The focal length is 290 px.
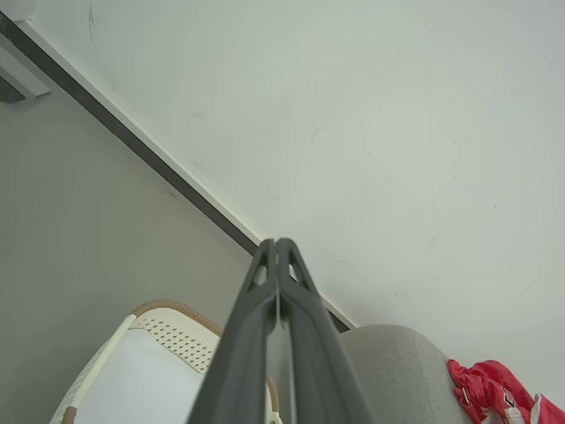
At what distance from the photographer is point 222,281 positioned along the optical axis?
28.28 inches

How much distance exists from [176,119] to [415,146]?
0.54m

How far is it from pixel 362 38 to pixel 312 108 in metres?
0.15

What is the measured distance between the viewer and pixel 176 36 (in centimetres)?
56.2

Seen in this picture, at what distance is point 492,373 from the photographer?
0.57 m

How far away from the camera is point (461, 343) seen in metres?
0.98

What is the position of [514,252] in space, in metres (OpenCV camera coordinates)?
(0.606, 0.107, 0.751)

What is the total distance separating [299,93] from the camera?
23.60 inches

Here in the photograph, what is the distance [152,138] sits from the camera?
0.68 metres

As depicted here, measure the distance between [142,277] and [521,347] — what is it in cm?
121.2

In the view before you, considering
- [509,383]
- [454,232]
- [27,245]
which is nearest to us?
[27,245]

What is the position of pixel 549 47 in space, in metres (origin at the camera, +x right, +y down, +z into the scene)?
(0.474, -0.292, 0.509)

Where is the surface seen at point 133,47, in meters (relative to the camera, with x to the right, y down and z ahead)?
(-0.304, -0.339, 0.580)

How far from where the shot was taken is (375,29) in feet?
1.73

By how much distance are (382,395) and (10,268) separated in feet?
2.20

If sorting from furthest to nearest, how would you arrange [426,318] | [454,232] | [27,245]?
[426,318] → [454,232] → [27,245]

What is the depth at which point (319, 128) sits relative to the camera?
0.63 m

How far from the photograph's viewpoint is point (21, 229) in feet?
1.42

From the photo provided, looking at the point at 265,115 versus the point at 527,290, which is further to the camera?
the point at 527,290

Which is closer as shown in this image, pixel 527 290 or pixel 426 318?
pixel 527 290

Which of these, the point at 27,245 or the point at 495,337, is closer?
the point at 27,245

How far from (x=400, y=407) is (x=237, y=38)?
2.465 ft

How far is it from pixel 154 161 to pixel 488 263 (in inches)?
36.23
